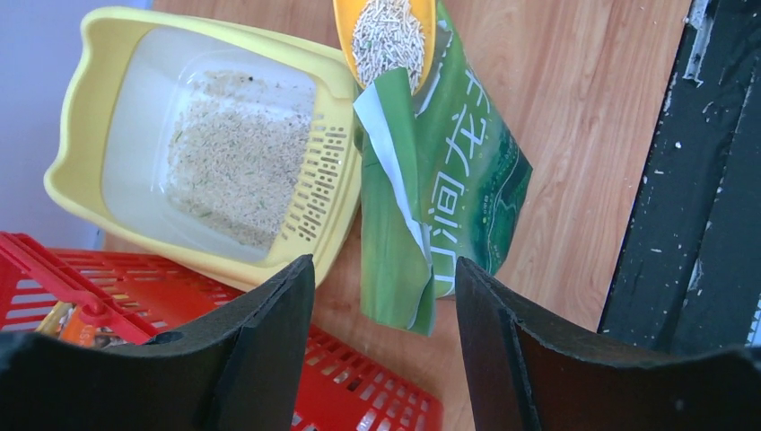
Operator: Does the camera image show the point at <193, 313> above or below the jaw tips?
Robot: Below.
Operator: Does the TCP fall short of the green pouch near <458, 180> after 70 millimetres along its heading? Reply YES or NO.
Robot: YES.
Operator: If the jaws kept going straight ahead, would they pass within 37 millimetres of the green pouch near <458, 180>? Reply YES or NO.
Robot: NO.
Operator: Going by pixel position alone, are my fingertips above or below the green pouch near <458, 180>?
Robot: Below.
